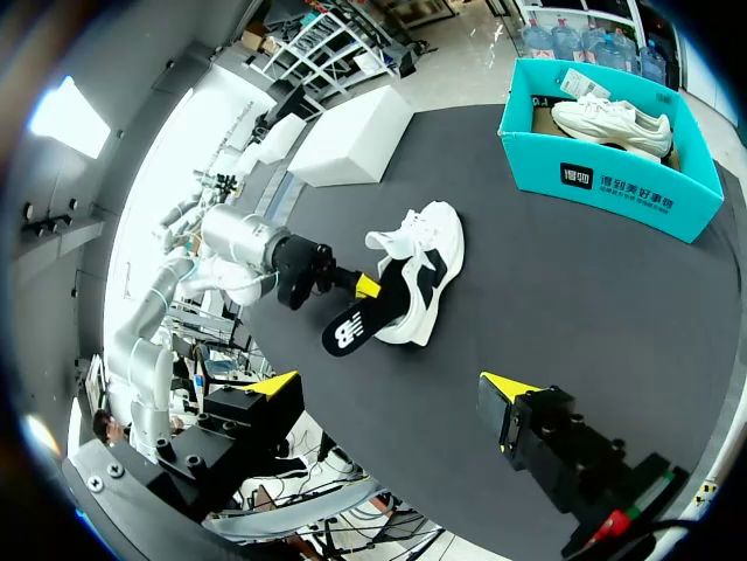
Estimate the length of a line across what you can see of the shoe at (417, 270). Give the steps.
Real size ~ 25.5 cm
Edge pixels: (411, 210), (425, 345)
Size in the image = sqrt((425 - 411)**2 + (345 - 210)**2) = 136 px
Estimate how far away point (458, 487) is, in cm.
32.8
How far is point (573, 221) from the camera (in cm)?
33.7
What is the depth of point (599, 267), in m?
0.296
